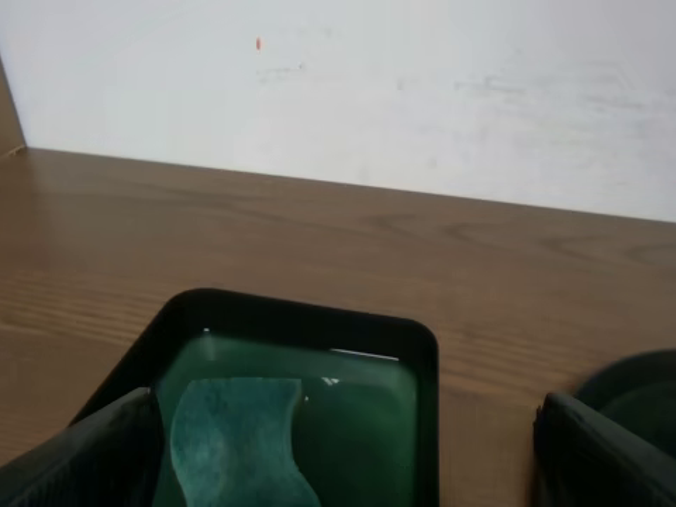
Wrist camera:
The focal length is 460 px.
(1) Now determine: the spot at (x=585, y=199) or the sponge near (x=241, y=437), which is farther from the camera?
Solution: The spot at (x=585, y=199) is deeper.
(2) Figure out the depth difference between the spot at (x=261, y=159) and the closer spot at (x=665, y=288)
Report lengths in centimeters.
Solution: 18 cm.
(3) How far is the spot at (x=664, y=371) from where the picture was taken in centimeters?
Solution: Around 33 cm.
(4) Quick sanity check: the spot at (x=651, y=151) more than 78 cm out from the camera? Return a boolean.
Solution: False
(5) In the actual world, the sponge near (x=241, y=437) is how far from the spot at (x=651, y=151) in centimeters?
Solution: Around 57 cm.
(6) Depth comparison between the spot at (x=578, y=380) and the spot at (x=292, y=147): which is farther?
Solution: The spot at (x=292, y=147) is further.
